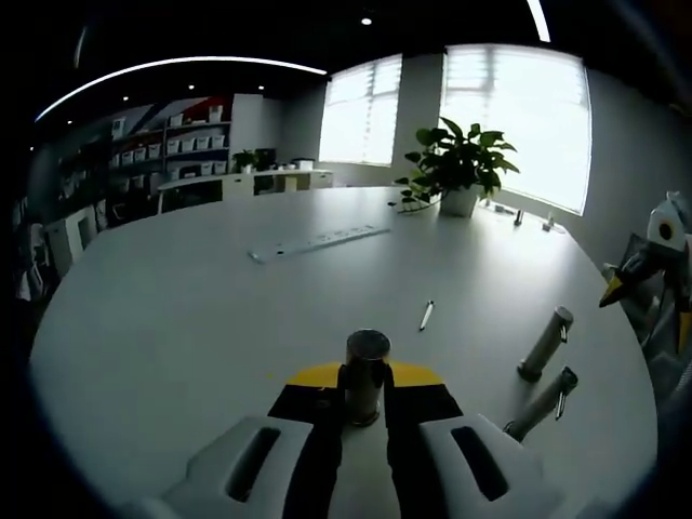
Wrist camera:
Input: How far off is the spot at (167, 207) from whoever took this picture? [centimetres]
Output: 279cm
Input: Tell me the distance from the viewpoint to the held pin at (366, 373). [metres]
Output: 0.09m
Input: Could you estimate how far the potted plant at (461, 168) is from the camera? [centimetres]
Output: 65cm
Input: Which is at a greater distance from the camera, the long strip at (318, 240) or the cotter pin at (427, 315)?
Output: the long strip
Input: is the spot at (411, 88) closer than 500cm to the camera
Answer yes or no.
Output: yes
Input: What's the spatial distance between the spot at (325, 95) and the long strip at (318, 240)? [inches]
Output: 168in
